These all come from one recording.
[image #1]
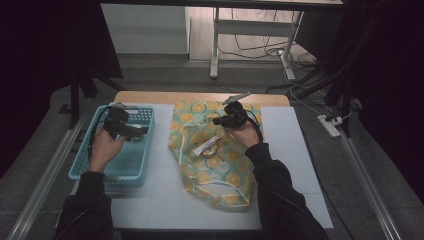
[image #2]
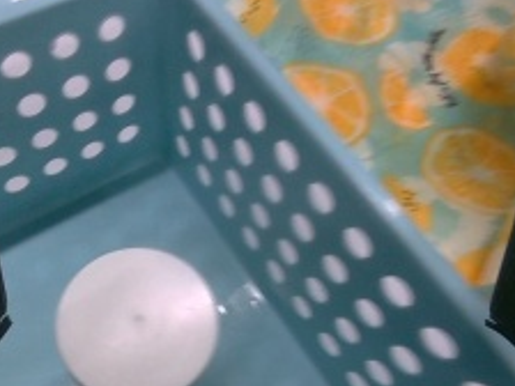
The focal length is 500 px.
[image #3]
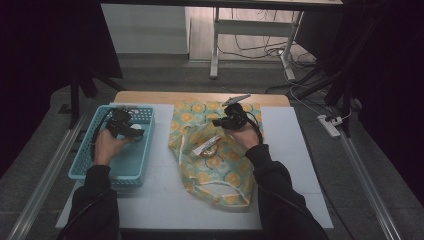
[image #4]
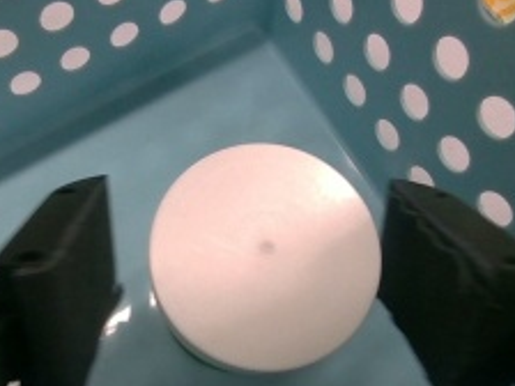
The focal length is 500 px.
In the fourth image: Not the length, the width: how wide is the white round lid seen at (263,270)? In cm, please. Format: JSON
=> {"result_cm": 4.0}
